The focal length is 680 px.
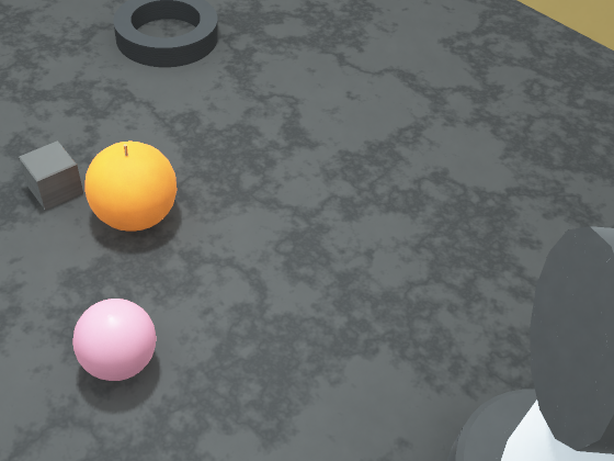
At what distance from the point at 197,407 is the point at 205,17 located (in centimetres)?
45.9

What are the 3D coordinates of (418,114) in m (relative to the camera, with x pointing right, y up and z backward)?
(0.112, 0.117, -0.705)

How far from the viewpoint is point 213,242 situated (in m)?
0.57

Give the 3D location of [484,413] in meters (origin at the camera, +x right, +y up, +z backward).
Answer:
(0.113, -0.118, -0.447)

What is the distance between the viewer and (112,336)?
1.435 feet

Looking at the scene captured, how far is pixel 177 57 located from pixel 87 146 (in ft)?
0.50

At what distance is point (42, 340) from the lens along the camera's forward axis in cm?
49.0

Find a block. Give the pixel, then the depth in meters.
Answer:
(50,175), 0.554 meters

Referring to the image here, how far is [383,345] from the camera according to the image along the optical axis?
1.694 feet

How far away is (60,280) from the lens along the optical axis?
528mm

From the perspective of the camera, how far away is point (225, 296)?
0.53 meters

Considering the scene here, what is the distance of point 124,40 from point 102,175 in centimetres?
25.3

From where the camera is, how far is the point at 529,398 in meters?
0.46

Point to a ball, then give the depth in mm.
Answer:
[114,339], 437 mm

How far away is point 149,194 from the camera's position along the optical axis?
1.730ft
